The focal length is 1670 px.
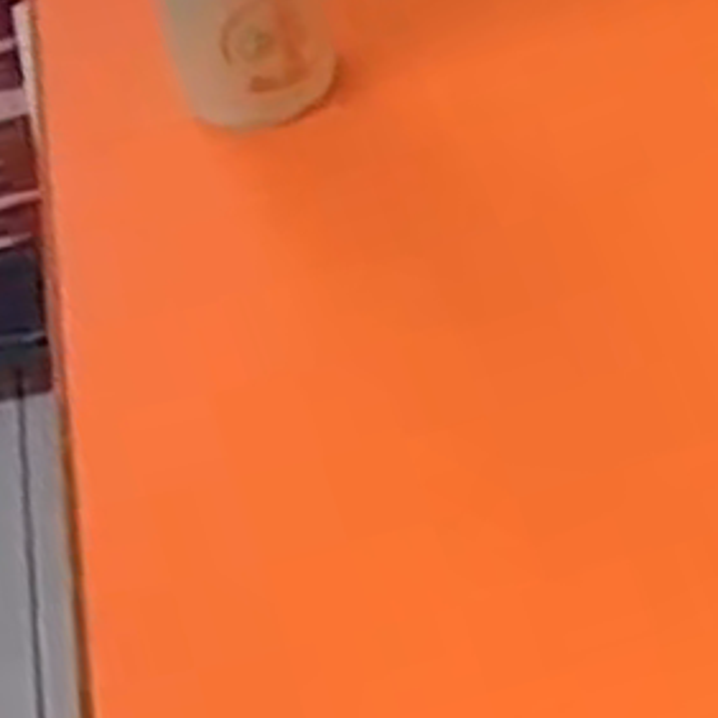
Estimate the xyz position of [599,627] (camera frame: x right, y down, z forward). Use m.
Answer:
(0.147, 0.163, 1.027)

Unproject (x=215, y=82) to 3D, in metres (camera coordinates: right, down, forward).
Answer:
(-0.077, -0.147, 0.891)

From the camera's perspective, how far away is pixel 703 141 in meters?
1.06

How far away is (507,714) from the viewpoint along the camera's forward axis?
1.06 meters

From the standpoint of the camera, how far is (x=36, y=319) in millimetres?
1682

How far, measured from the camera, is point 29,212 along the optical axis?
159.4 centimetres

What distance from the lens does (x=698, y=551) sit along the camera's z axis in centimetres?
98.7

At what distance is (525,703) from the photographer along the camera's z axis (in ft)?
3.46

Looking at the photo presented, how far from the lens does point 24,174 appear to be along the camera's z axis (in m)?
1.56

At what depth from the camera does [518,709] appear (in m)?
1.06

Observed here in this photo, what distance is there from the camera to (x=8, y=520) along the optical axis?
1.77m
